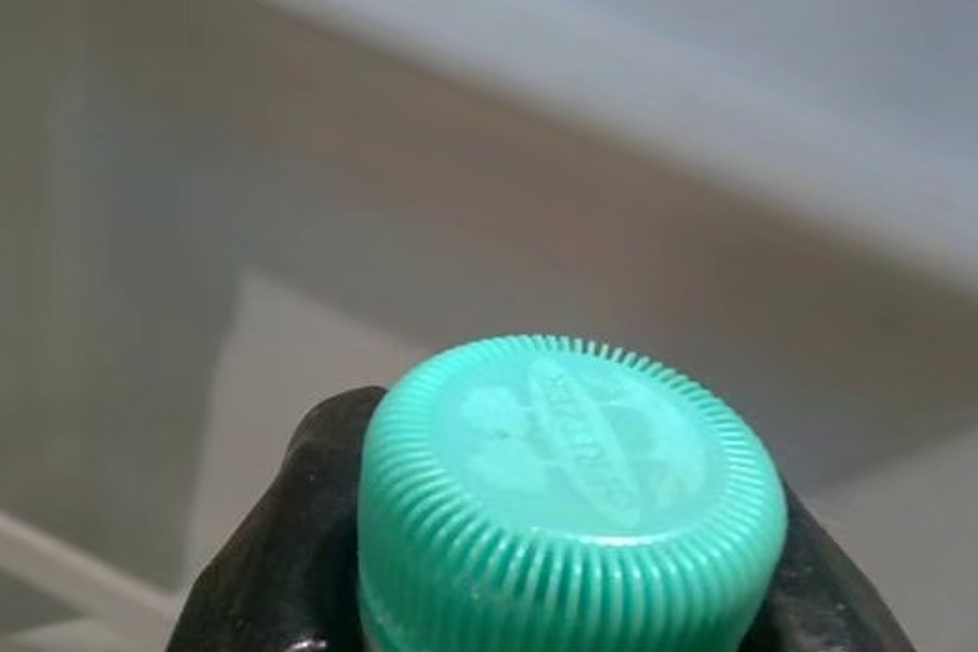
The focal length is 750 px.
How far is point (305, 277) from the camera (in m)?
0.25
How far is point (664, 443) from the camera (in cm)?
6.4
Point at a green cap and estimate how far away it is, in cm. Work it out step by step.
Location: (575, 509)
Endpoints: (364, 466), (751, 621)
Apparent span = sqrt((751 - 364)^2 + (621 - 466)^2) = 417 px
Physical span ≈ 3.3 cm
Depth = focal length * physical span / apparent span = 750 * 3.3 / 417 = 5.9 cm
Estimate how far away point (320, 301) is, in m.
0.26
